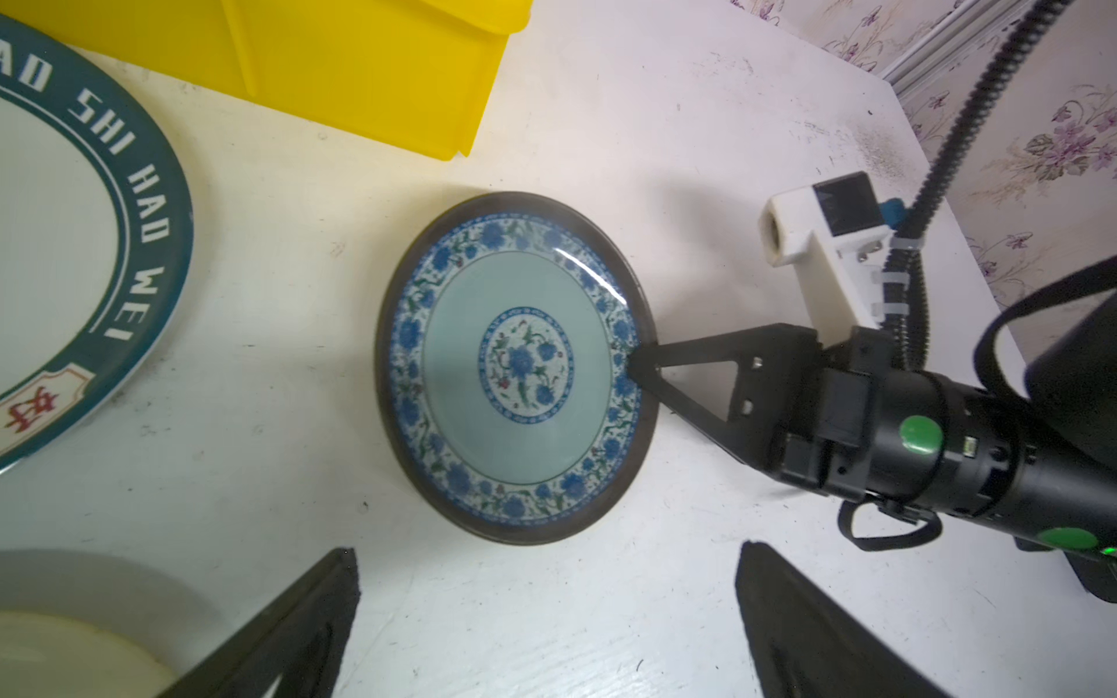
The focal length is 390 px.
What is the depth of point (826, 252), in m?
0.189
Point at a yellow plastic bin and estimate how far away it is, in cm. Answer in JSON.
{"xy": [386, 68], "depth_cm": 17.2}
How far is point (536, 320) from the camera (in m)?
0.206
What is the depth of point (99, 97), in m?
0.153
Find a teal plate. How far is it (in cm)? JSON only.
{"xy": [518, 413], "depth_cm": 19.3}
